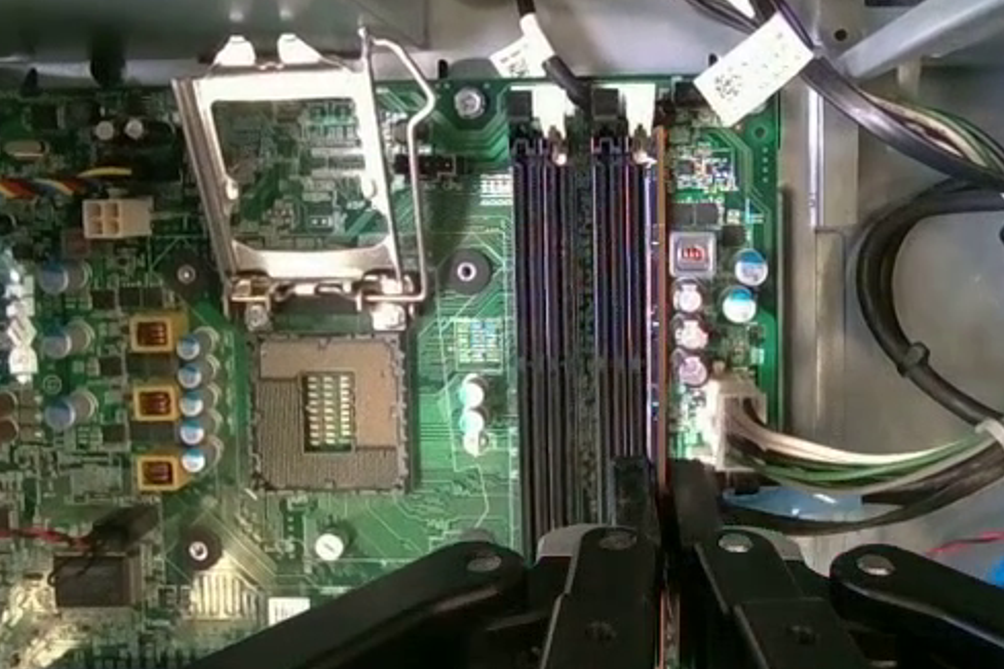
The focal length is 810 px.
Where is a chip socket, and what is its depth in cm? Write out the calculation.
Pixel: (329, 397)
Edge pixels: (329, 337), (329, 489)
Size in pixels = 489 - 337 = 152 px
True size ≈ 4.0 cm
Depth = focal length * true size / size in pixels = 810 * 4.0 / 152 = 21.3 cm
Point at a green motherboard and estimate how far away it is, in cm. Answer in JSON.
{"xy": [179, 468], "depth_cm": 21.1}
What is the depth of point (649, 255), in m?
0.200
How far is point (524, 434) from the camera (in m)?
0.208
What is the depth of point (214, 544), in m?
0.218
